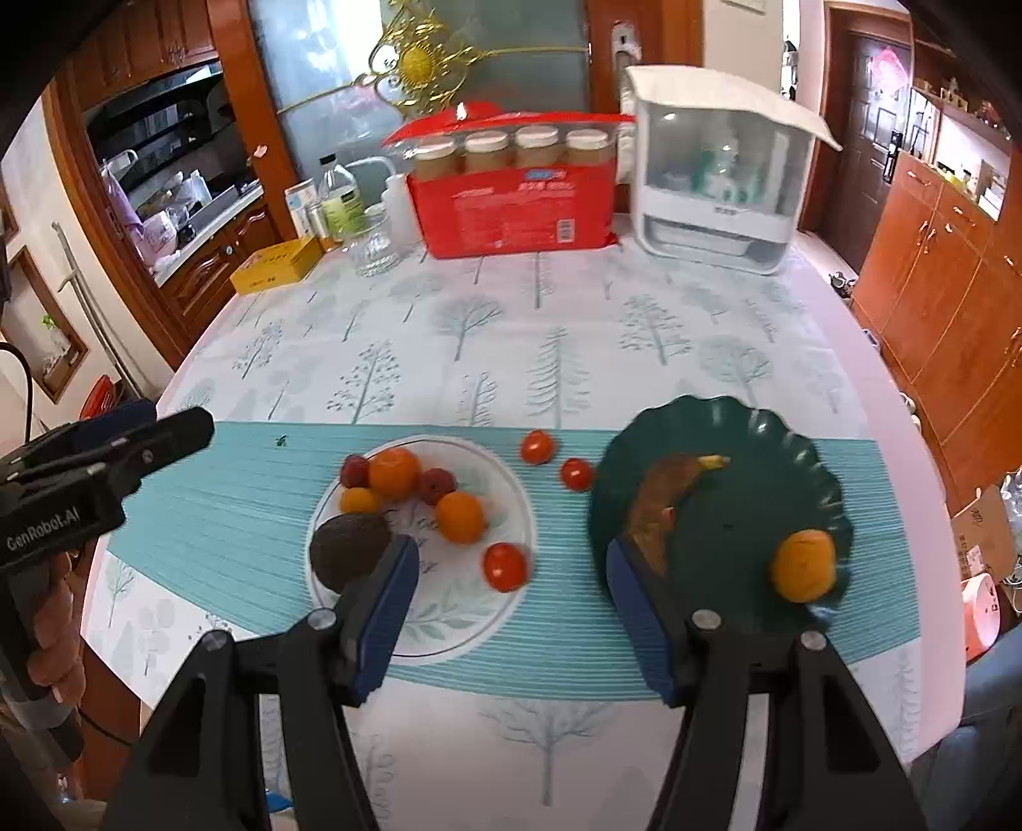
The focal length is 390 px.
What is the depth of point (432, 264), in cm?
55.2
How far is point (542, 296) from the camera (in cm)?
47.4
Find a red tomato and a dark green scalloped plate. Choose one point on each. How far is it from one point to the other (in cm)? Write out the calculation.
Red tomato: pixel (505, 566), depth ~ 26.3 cm
Dark green scalloped plate: pixel (775, 489), depth ~ 28.4 cm
Gap across the image ~ 23.9 cm
Depth gap = 28.4 - 26.3 = 2.1 cm
Total distance = sqrt(gap across the image**2 + depth gap**2) = sqrt(23.9**2 + 2.1**2) = 24.0 cm
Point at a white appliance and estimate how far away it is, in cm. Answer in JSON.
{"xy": [722, 148], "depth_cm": 36.0}
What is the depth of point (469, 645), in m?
0.254
